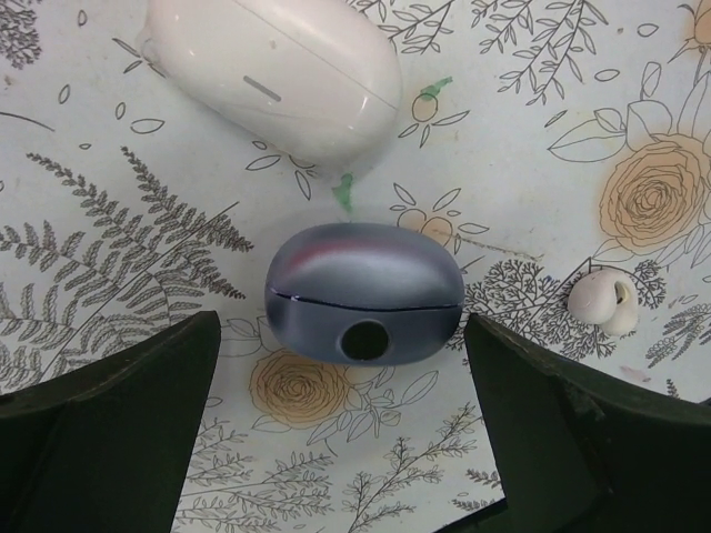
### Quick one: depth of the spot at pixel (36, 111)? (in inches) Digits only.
5.0

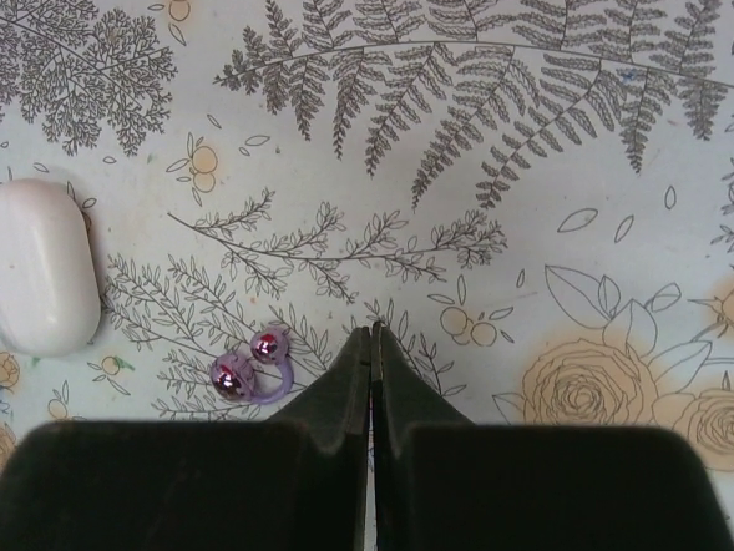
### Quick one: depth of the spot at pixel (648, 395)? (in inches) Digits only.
5.9

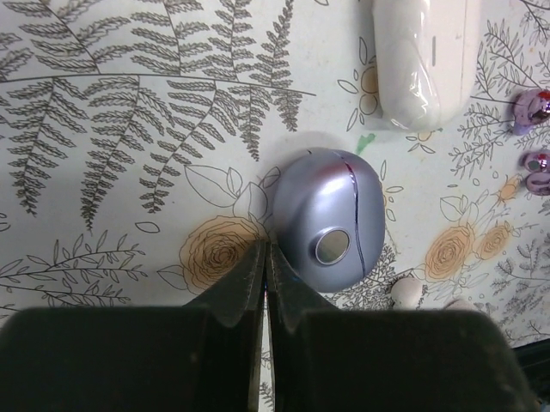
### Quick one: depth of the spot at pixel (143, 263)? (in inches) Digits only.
5.3

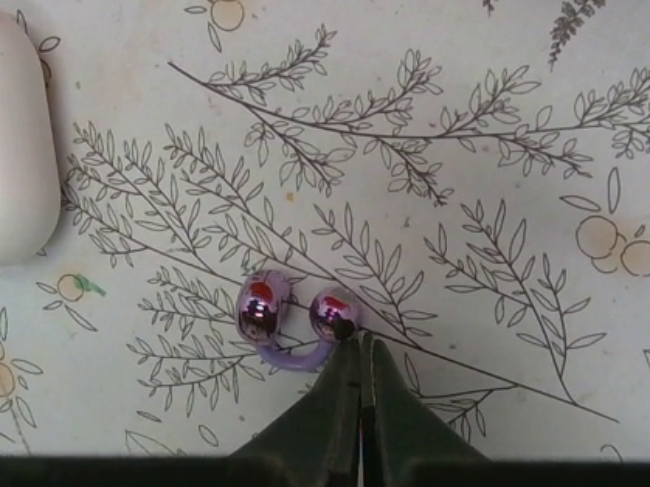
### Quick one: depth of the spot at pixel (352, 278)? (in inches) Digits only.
5.9

